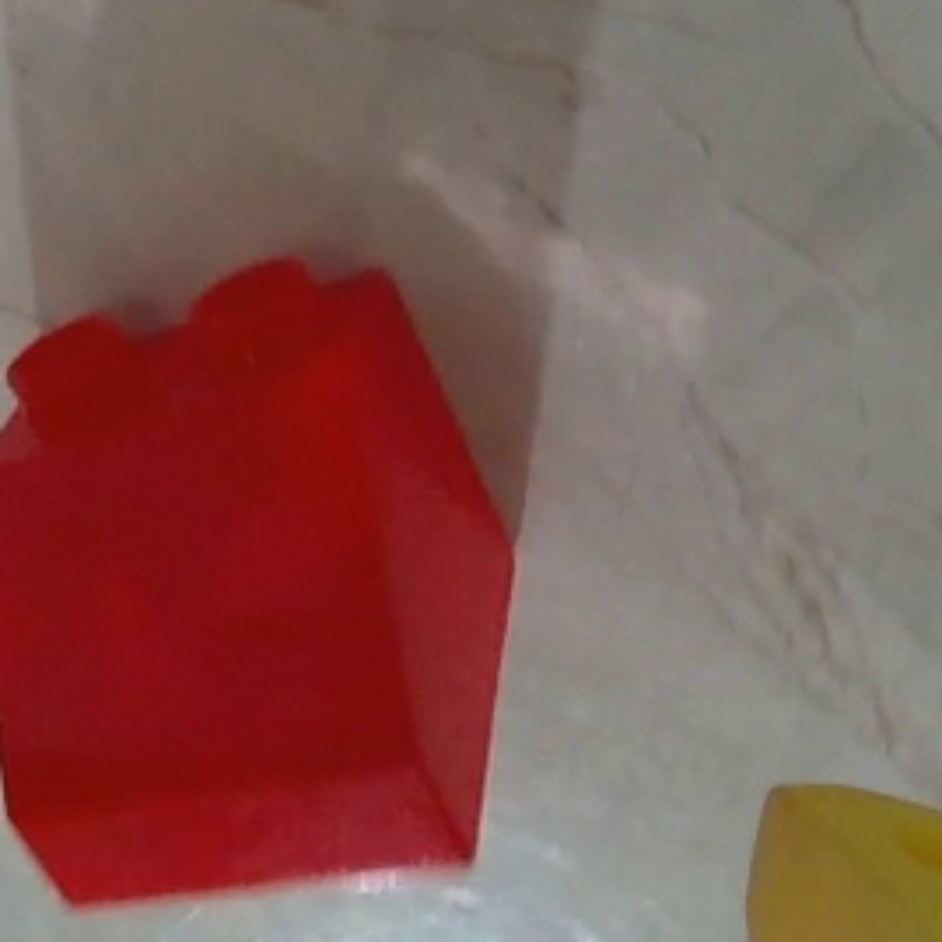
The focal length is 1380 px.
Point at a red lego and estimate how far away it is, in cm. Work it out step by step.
Position in the image: (243, 548)
Opposite edges: (215, 288), (281, 880)
Apparent size = sqrt((281 - 215)^2 + (880 - 288)^2) = 596 px
Real size ≈ 4.1 cm
Distance = focal length * real size / apparent size = 1380 * 4.1 / 596 = 9.5 cm
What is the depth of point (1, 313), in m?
0.11
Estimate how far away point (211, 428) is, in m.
0.09
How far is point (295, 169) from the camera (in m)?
0.10
